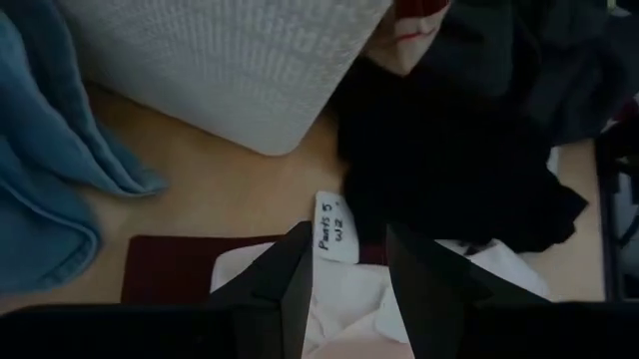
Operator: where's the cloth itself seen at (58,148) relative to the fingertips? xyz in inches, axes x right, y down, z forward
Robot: (-5.6, -1.4, 2.0)
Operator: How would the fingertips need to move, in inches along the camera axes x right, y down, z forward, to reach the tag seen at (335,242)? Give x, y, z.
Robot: (0.0, 0.9, 4.6)
